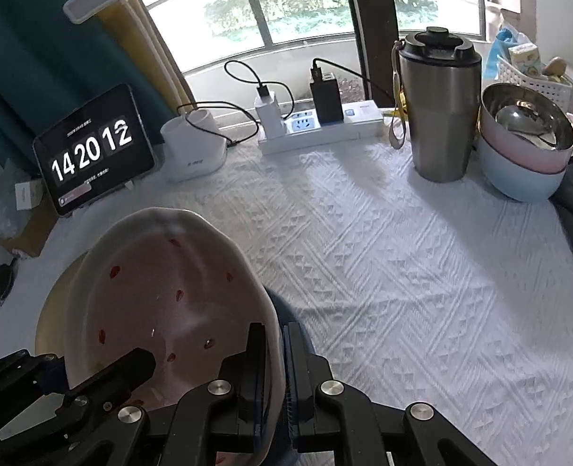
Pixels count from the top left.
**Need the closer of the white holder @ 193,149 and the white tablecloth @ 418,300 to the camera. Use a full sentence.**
Measured from the camera, the closer of the white holder @ 193,149 and the white tablecloth @ 418,300 is the white tablecloth.

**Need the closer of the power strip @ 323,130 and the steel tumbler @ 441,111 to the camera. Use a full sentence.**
Measured from the camera, the closer of the power strip @ 323,130 and the steel tumbler @ 441,111 is the steel tumbler.

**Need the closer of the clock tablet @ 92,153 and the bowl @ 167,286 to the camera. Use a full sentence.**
Measured from the camera, the closer of the clock tablet @ 92,153 and the bowl @ 167,286 is the bowl.

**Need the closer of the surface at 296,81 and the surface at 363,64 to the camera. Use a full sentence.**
Measured from the camera, the closer of the surface at 296,81 and the surface at 363,64 is the surface at 363,64.

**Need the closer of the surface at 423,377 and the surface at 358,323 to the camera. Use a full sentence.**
Measured from the camera, the closer of the surface at 423,377 and the surface at 358,323 is the surface at 423,377.

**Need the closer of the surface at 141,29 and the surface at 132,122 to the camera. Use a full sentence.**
Measured from the camera, the closer of the surface at 141,29 and the surface at 132,122 is the surface at 141,29.

